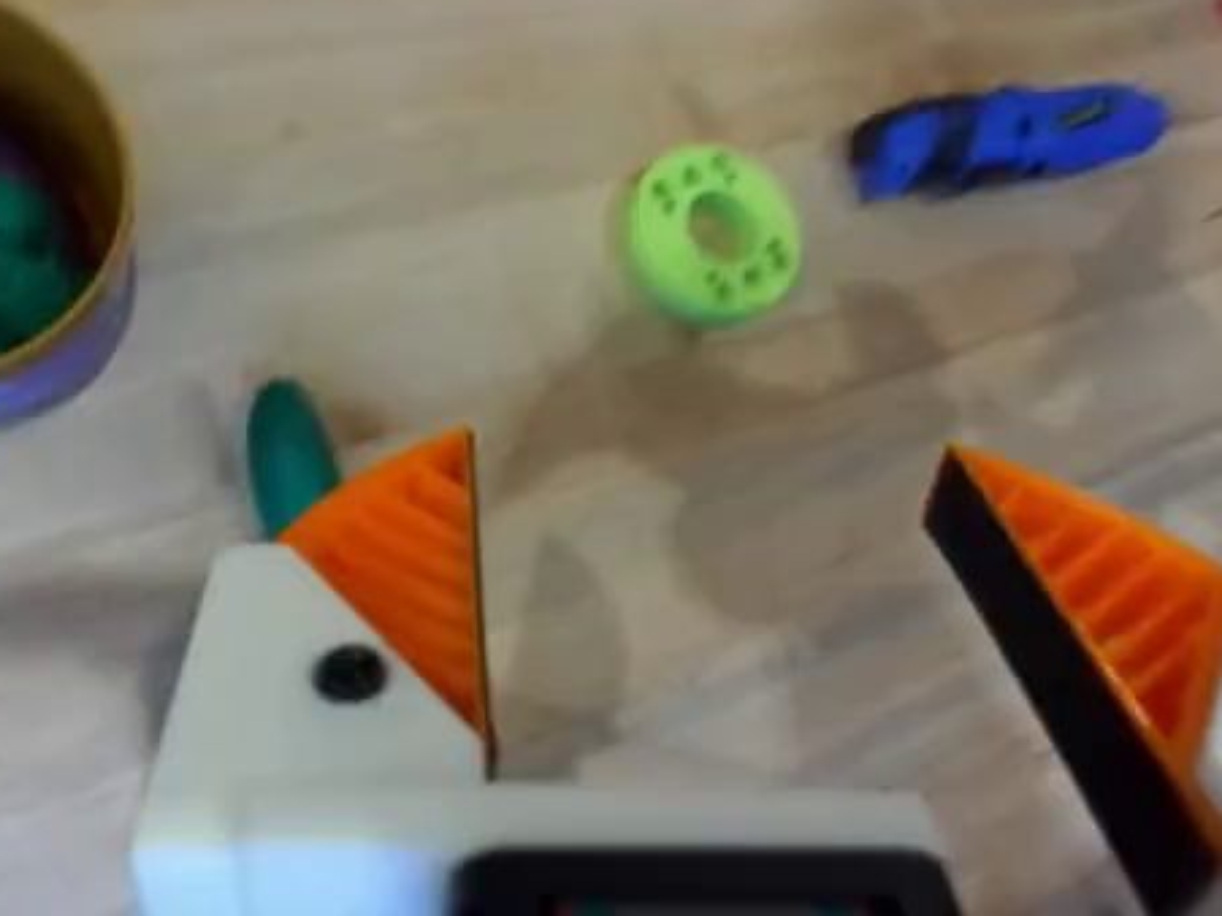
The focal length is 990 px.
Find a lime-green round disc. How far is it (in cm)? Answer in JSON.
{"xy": [705, 188], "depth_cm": 47.5}
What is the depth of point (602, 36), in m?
0.505
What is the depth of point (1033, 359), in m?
0.539
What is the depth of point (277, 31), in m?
0.451
